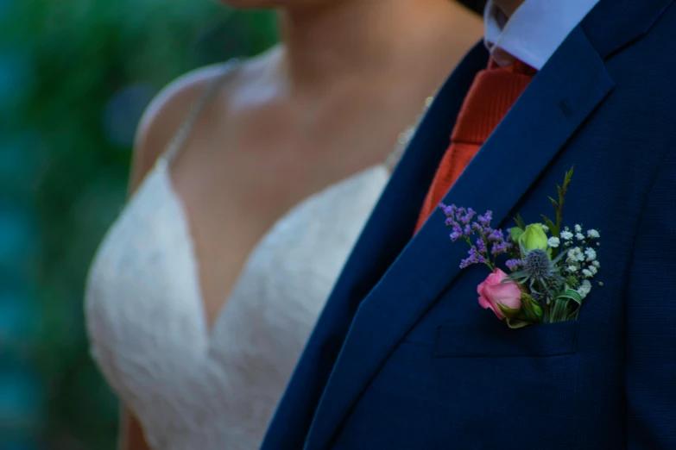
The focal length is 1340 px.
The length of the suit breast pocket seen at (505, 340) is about 10.3 centimeters.
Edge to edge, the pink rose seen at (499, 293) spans 3.2 centimeters.
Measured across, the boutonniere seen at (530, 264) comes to 11.2 centimeters.
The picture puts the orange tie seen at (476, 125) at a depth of 111.8 centimeters.
